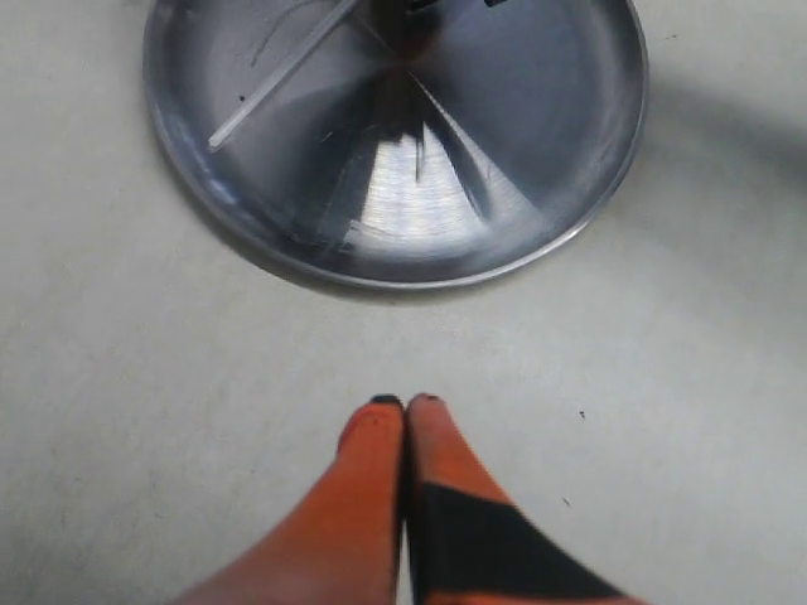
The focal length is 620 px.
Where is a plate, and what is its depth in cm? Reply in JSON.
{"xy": [555, 114], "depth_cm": 33.2}
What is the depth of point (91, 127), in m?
0.31
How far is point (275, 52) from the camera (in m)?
0.33
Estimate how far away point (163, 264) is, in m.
0.29
